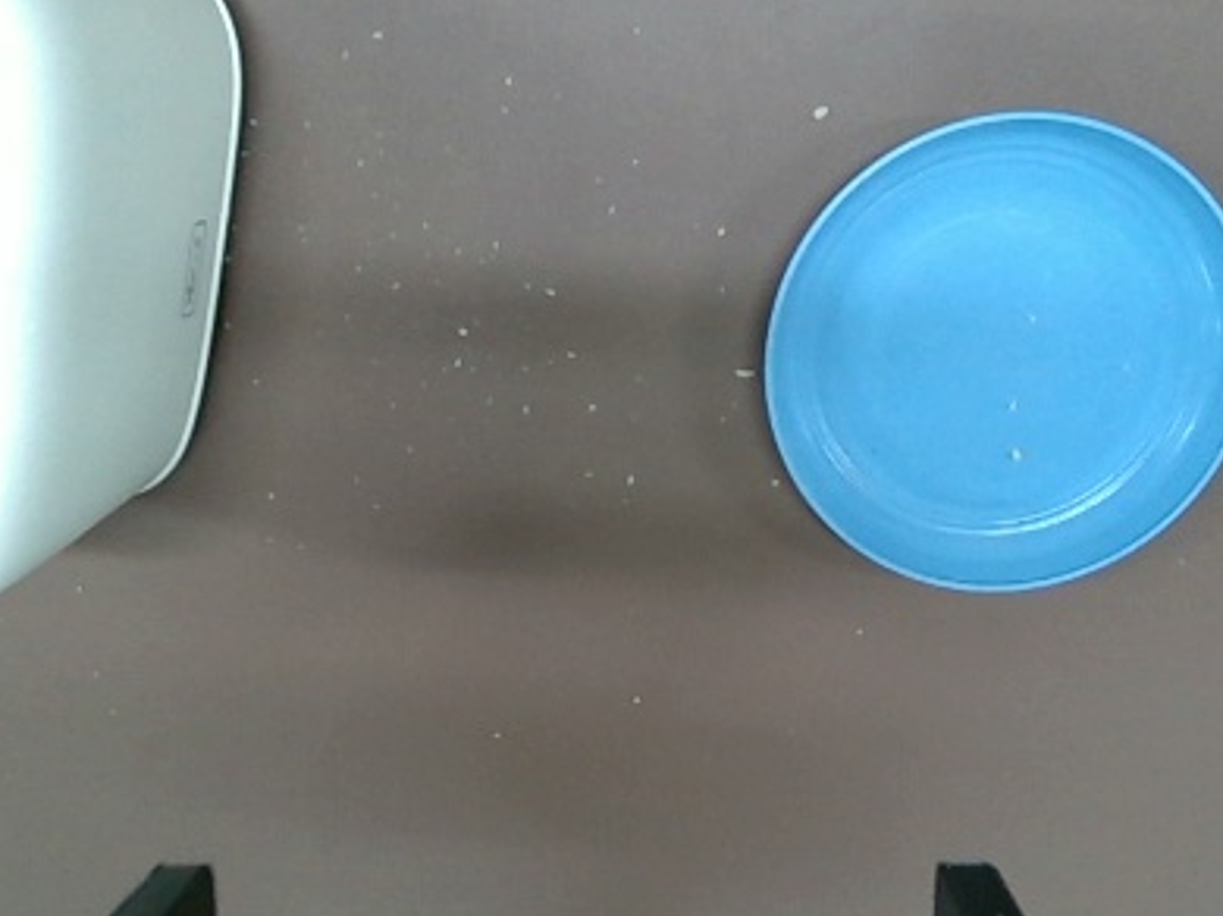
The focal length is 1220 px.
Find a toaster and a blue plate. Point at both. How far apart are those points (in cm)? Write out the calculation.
Toaster: pixel (1, 73), depth ≈ 32.9 cm
Blue plate: pixel (1011, 356), depth ≈ 50.7 cm
Gap in the image plane ≈ 33.4 cm
Depth gap = 50.7 - 32.9 = 17.8 cm
Straight-line distance = √(gap in the image plane² + depth gap²) = √(33.4² + 17.8²) = 37.8 cm
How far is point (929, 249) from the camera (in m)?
0.49
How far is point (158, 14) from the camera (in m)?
0.41
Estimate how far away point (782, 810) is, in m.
0.58
